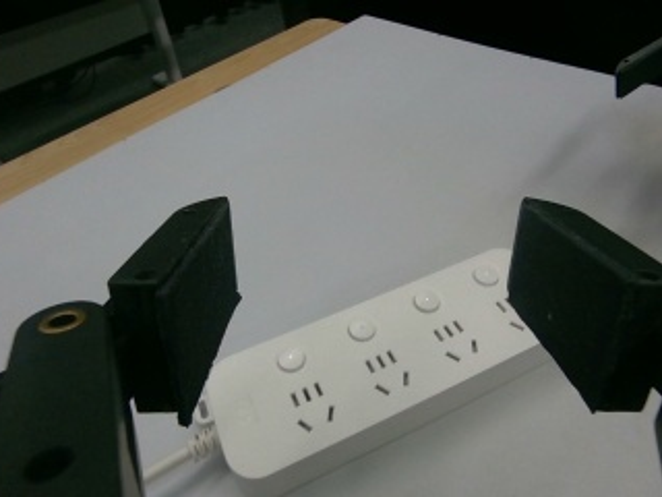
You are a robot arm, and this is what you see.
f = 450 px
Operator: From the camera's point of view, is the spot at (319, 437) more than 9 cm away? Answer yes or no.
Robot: Yes
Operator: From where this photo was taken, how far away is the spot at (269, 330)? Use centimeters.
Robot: 29.2 cm
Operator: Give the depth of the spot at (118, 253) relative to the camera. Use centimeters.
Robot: 35.2 cm
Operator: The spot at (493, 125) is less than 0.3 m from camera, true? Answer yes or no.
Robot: No
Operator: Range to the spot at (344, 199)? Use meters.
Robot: 0.378 m
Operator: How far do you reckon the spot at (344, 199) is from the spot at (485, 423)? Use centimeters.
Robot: 20.6 cm
